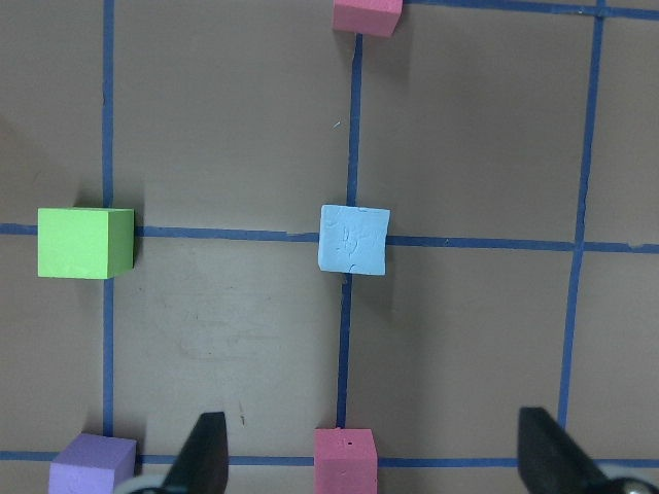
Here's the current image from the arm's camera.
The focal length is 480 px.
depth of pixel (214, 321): 19.3 inches.
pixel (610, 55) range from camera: 19.0 inches.
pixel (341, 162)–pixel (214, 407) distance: 11.2 inches.
